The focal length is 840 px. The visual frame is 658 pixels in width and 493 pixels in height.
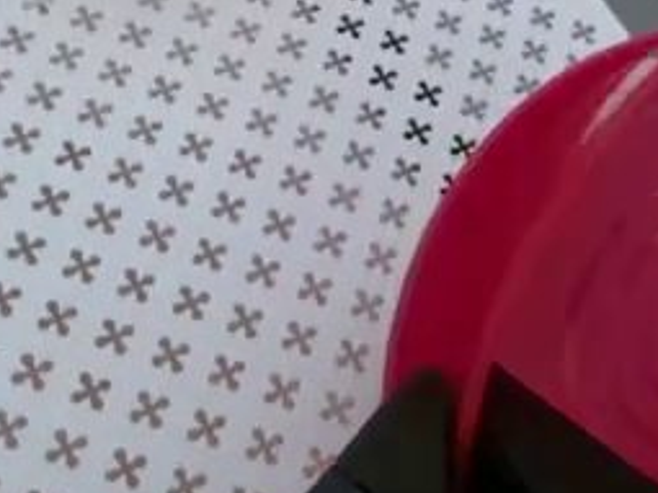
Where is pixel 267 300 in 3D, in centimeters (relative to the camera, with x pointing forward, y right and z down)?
(17.0, -1.2, 1.1)

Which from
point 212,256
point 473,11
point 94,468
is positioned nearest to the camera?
point 94,468

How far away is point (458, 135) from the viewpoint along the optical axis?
0.195 metres

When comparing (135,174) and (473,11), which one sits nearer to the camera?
(135,174)

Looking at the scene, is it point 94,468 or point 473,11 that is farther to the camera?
point 473,11

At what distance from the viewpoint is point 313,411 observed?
0.533 ft

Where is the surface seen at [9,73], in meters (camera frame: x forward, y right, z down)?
(0.183, -0.068, -0.037)

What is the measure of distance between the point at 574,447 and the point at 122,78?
0.140 metres

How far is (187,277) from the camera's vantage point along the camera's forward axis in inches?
6.69

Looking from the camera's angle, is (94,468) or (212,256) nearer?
(94,468)

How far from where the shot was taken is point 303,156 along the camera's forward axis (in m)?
0.186

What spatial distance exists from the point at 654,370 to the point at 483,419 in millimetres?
60

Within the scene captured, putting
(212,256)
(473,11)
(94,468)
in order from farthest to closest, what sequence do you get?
(473,11) > (212,256) > (94,468)

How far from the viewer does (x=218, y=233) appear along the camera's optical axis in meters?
0.175

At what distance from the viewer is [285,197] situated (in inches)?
7.12

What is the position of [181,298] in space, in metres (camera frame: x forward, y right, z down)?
(0.168, -0.029, 0.010)

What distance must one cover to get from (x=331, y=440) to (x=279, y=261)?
38mm

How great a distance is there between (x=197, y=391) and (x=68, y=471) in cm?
2.7

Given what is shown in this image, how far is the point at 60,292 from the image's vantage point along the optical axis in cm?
16.4

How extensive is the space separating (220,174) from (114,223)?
2.4 cm

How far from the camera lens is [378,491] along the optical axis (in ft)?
0.228

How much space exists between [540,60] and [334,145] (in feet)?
0.196

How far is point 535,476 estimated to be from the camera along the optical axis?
73mm
